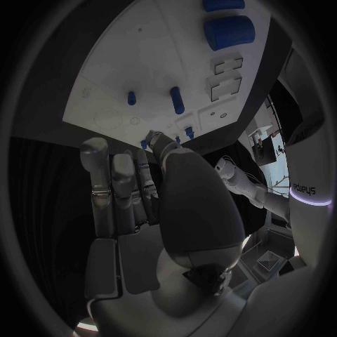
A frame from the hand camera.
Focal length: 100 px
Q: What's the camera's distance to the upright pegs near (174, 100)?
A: ~13.8 cm.
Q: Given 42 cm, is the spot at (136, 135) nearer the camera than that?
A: Yes.
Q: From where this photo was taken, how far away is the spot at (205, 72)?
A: ~12.6 cm.
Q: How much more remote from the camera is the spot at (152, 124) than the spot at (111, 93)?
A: ~12.4 cm.
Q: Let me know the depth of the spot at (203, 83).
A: ~14.9 cm.
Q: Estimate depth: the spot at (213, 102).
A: ~20.3 cm.
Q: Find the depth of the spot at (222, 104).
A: ~20.3 cm.
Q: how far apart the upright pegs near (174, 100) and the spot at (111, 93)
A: ~9.8 cm.
